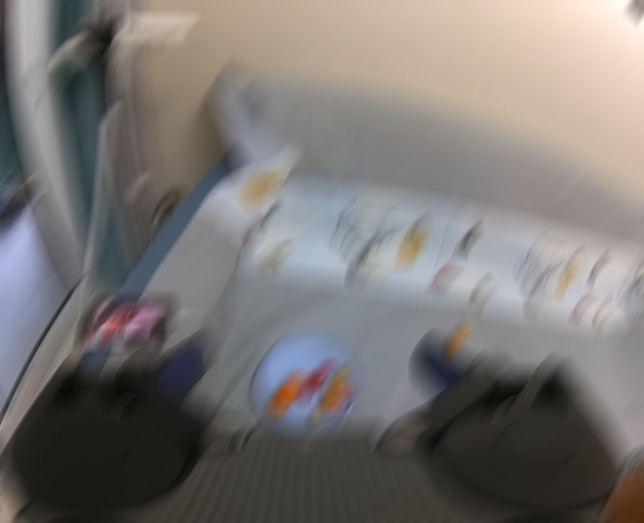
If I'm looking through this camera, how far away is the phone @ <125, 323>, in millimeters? 430 mm.
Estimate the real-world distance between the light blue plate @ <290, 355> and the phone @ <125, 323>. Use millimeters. 333 mm.
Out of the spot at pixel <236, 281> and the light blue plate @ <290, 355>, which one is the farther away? The spot at pixel <236, 281>.
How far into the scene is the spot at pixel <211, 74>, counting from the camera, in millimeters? 820 mm.
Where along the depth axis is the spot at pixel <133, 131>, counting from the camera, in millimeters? 833 mm.
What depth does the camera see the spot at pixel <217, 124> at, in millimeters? 925 mm.
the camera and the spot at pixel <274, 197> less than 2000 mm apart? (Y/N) Y.
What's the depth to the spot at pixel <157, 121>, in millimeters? 933 mm.
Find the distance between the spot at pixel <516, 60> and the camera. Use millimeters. 652 mm.
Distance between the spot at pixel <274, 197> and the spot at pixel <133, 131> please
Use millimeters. 547 mm.
